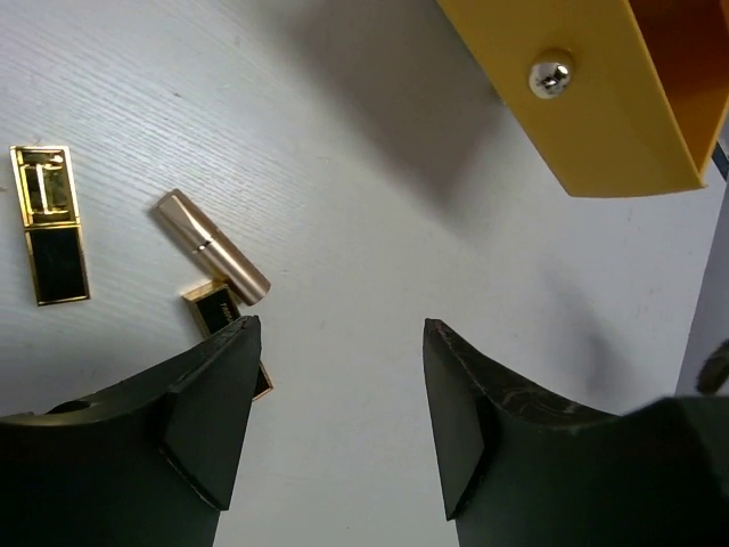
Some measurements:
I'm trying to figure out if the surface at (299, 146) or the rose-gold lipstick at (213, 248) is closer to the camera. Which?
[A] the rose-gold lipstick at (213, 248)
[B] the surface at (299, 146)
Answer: A
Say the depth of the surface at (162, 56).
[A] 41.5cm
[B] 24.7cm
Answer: B
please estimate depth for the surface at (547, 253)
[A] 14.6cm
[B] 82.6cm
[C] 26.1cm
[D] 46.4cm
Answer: D
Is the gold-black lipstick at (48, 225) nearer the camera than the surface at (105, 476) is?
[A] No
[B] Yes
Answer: A
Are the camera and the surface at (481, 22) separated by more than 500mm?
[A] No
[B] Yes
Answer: A
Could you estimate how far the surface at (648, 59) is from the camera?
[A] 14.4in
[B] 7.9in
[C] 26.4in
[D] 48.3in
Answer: B
